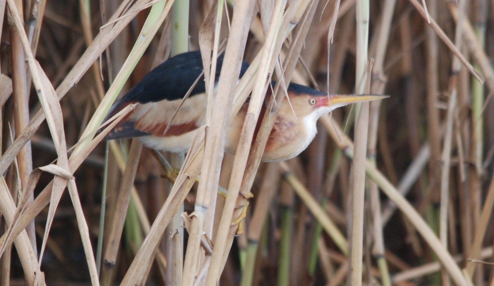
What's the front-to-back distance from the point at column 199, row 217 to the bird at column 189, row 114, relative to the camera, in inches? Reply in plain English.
By about 7.6 in.

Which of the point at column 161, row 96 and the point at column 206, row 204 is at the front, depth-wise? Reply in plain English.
Pretty sure it's the point at column 206, row 204.

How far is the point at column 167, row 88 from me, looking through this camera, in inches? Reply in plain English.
24.6 in, roughly.

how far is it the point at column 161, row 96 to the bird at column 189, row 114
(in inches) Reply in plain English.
~1.1 in

